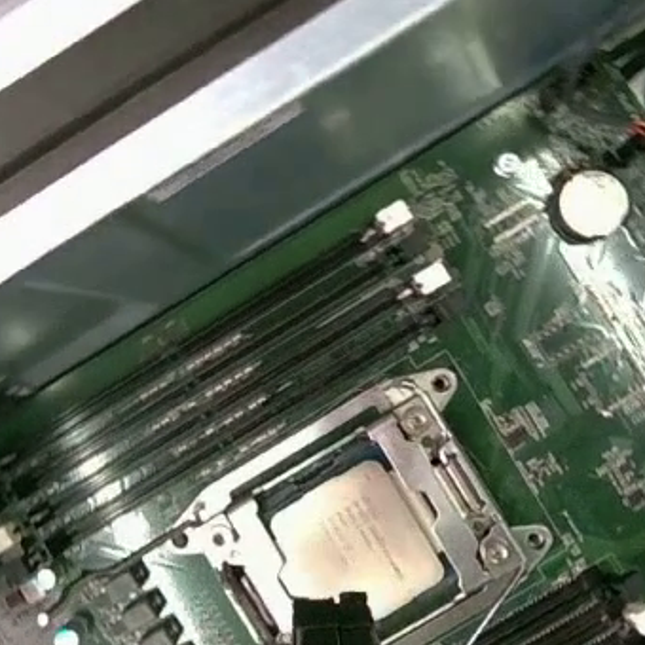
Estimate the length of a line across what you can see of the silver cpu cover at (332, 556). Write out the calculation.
Physical size: about 8.3 cm
Edges: (239, 612), (474, 472)
Size in the image = sqrt((474 - 239)^2 + (612 - 472)^2) = 274 px
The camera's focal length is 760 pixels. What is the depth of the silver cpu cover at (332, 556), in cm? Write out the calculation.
Depth = focal length * physical size / size in the image = 760 * 8.3 / 274 = 23.0 cm
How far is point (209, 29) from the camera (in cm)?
8.3
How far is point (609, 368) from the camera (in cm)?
22.8
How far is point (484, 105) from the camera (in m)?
0.223
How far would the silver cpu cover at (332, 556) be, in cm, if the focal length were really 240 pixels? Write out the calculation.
Depth = focal length * physical size / size in the image = 240 * 8.3 / 274 = 7.3 cm
